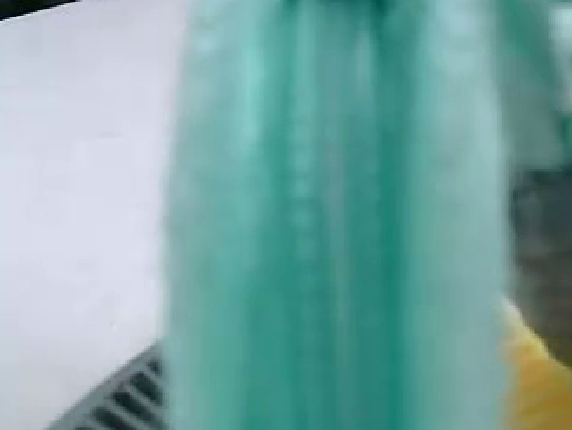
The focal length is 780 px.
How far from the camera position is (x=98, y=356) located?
0.294 m

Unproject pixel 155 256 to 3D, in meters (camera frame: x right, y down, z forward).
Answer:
(-0.053, 0.017, 0.324)

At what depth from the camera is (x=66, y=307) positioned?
12.24 inches

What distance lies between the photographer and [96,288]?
0.316 m

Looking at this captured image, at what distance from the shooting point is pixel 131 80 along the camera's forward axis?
0.405m

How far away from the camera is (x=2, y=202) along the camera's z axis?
356 millimetres

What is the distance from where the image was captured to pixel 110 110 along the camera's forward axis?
1.283 ft

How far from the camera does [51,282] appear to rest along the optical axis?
12.64 inches

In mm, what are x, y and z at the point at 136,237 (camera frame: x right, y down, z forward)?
(-63, 9, 331)

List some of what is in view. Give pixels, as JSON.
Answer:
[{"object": "mint-green pouch", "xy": [315, 274]}]

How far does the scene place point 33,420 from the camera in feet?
0.916
